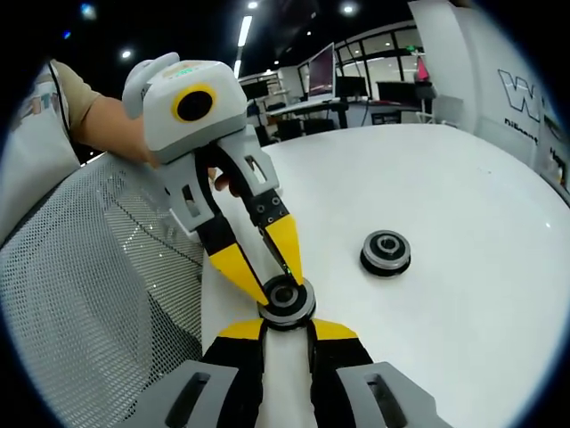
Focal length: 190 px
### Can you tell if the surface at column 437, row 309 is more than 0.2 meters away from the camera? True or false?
False.

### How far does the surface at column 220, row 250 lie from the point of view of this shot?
0.114 meters.

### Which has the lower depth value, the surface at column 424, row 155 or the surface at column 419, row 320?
The surface at column 419, row 320.

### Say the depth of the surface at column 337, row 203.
0.233 meters.

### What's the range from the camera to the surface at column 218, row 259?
0.112 meters.

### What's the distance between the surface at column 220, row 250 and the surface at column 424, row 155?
0.446 meters.

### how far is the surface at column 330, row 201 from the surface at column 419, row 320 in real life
0.177 meters.

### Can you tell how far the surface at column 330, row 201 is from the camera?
0.239 meters.

